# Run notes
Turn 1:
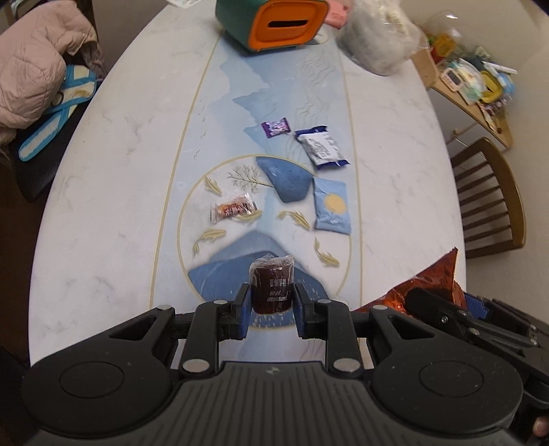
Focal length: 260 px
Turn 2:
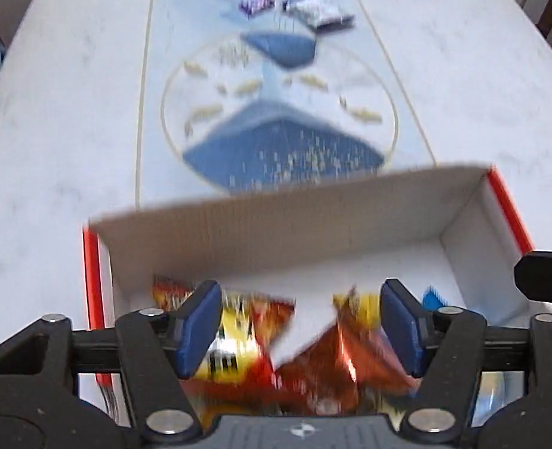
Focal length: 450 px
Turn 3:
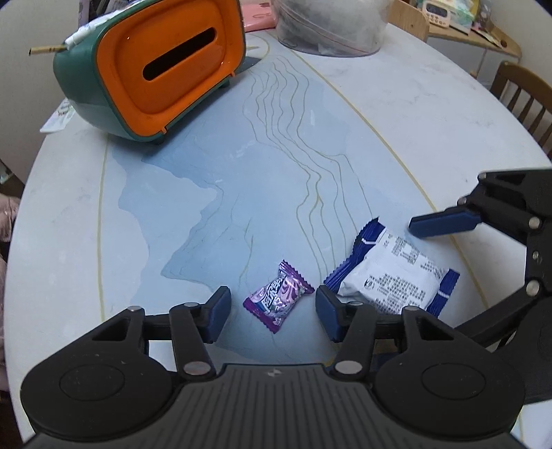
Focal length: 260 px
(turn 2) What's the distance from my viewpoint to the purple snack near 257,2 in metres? 0.536 m.
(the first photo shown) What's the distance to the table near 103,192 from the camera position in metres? 0.298 m.
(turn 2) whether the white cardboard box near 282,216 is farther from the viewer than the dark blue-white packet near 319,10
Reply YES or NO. NO.
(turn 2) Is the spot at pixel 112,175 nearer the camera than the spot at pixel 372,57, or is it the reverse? The spot at pixel 112,175.
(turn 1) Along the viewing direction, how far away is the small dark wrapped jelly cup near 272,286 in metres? 0.140 m.
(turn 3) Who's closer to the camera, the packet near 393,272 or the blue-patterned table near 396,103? The packet.
